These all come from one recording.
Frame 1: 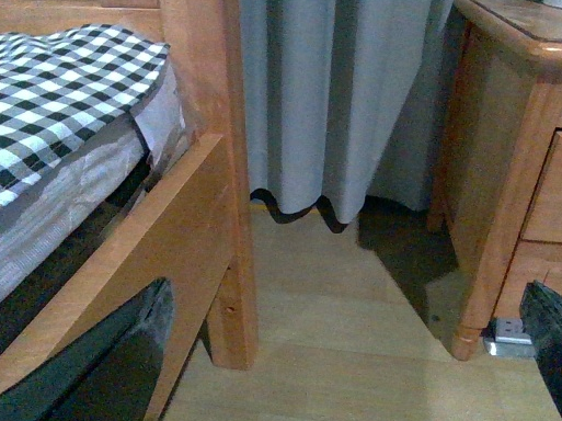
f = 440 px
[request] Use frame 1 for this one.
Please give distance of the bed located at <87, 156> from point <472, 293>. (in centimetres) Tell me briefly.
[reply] Straight line: 52.1 cm.
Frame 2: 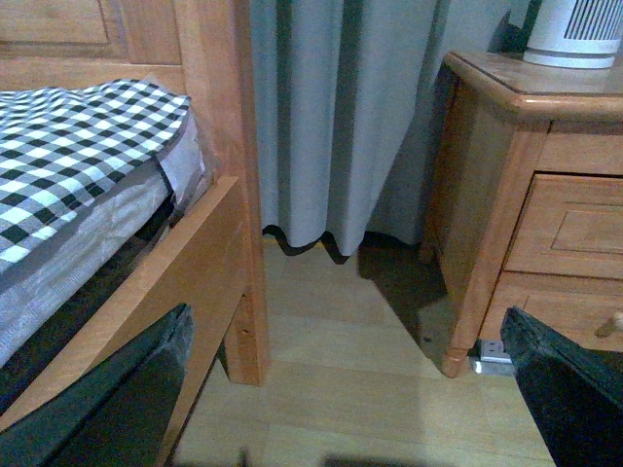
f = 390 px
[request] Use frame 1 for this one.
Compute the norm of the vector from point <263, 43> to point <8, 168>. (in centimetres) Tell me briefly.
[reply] They're about 64.2 cm apart.
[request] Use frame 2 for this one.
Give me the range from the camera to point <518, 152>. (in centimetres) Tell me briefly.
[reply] Maybe 45.8 cm.
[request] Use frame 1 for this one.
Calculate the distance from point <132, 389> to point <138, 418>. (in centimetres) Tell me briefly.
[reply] About 0.8 cm.
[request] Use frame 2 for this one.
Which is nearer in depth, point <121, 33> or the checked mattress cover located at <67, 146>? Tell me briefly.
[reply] the checked mattress cover located at <67, 146>
